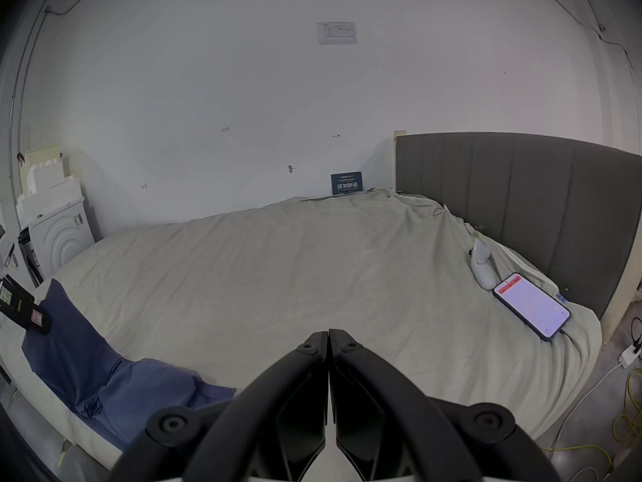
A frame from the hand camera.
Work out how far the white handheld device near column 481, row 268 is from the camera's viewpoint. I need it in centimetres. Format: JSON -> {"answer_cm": 39.5}
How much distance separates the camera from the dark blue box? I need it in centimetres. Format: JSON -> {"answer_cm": 125.2}
